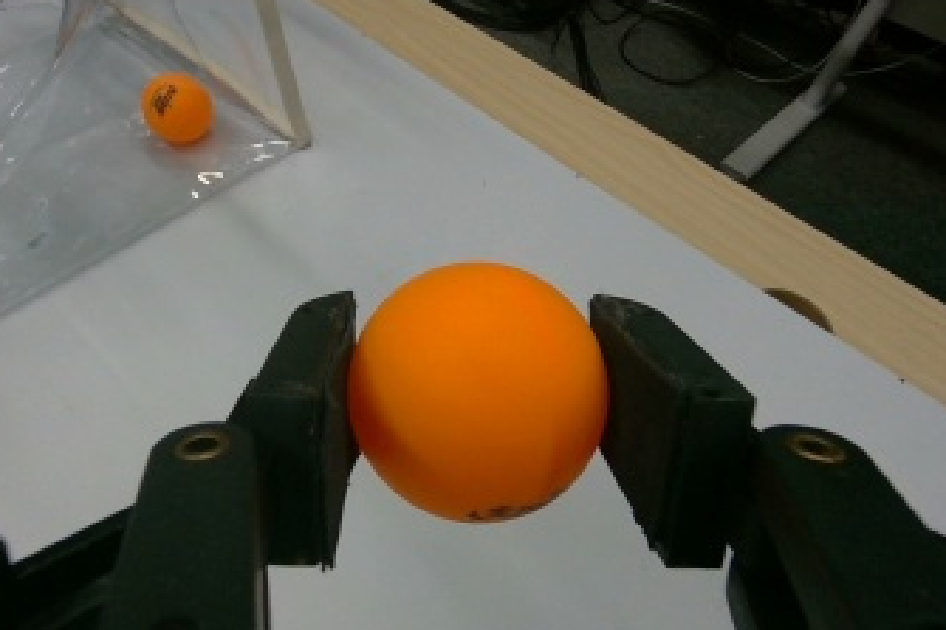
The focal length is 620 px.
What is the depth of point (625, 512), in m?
0.261
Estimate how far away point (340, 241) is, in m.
0.339
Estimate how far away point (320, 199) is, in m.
0.357
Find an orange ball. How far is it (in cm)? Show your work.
Pixel: (176, 100)
Endpoints: (142, 110), (213, 110)
Size in pixels = 213 - 142 = 71 px
Actual size ≈ 3.9 cm
Distance from the camera = focal length × actual size / size in pixels = 620 × 3.9 / 71 = 34.1 cm
